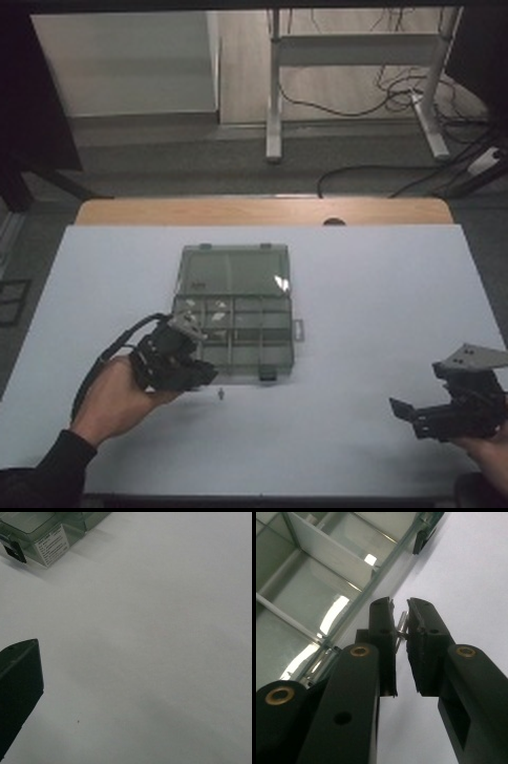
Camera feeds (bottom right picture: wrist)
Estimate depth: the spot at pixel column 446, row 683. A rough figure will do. 8 centimetres.
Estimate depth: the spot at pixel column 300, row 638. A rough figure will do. 16 centimetres.
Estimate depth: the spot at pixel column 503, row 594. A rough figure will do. 18 centimetres.
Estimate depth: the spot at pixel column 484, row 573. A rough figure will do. 18 centimetres.
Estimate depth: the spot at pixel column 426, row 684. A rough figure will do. 9 centimetres.
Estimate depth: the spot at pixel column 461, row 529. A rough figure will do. 19 centimetres.
